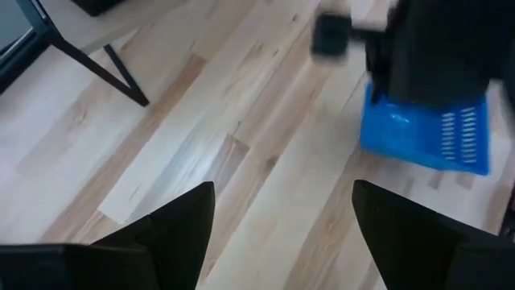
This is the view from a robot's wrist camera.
Looking at the image, how far left or right of the fingertips is the blue basket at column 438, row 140? Tell me briefly.
=> Roughly 26.4 cm to the right for the blue basket.
would 10 cm of forward travel leave the gripper short of the blue basket
Answer yes or no.
=> yes
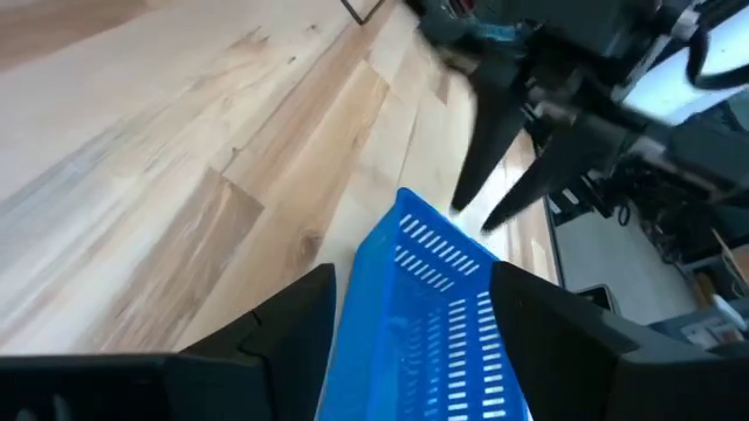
Looking at the image, how far left or right of the fingertips is the blue basket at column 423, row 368? Tell me briefly.
=> Roughly 1.9 cm to the right for the blue basket.
would 8 cm of forward travel leave the gripper short of the blue basket
Answer yes or no.
=> yes
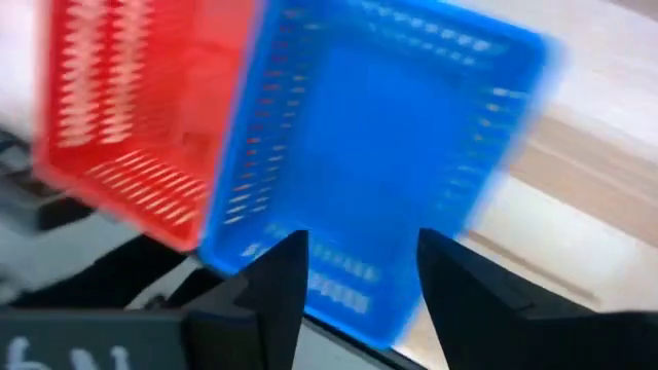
Looking at the image, how far left or right of the fingertips is the blue basket at column 389, row 82? Reply in plain English.
=> Roughly 2.2 cm to the right for the blue basket at column 389, row 82.
would 9 cm of forward travel leave the gripper short of the red basket at column 147, row 54
Answer yes or no.
=> yes
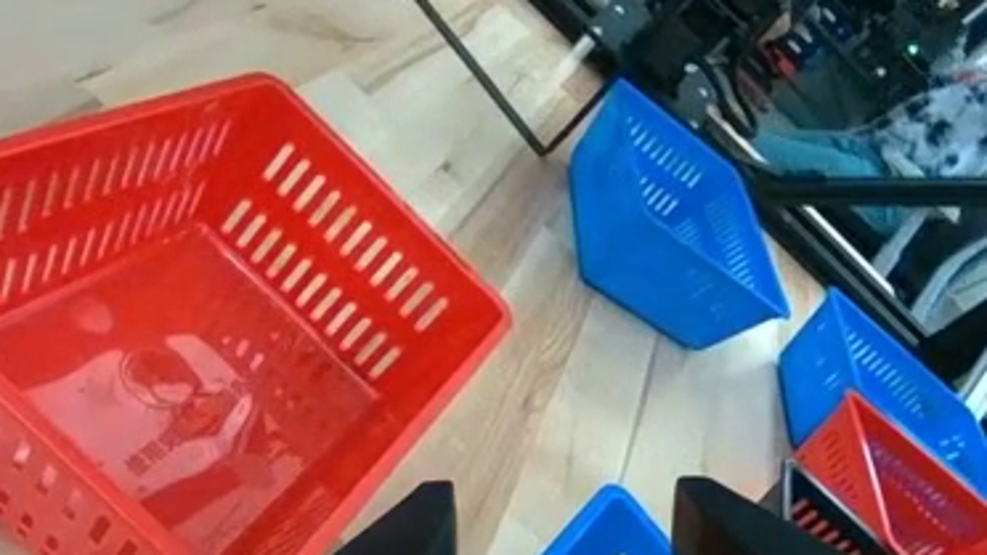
Looking at the image, how far left or right of the fingertips is the red basket at column 173, row 325? Reply in plain English.
=> Roughly 10.9 cm to the left for the red basket at column 173, row 325.
would 20 cm of forward travel leave the gripper short of the blue basket at column 675, row 256
Answer yes or no.
=> yes
